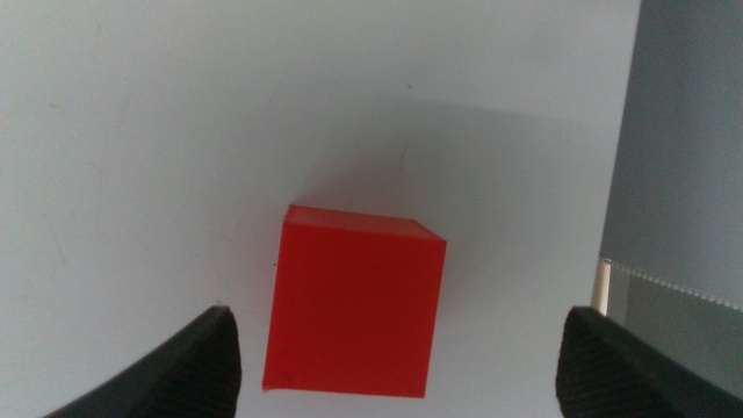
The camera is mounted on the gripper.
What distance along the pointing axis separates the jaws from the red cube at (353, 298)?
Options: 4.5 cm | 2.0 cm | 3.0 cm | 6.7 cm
3.0 cm
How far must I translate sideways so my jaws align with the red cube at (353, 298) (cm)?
1.2 cm to the left
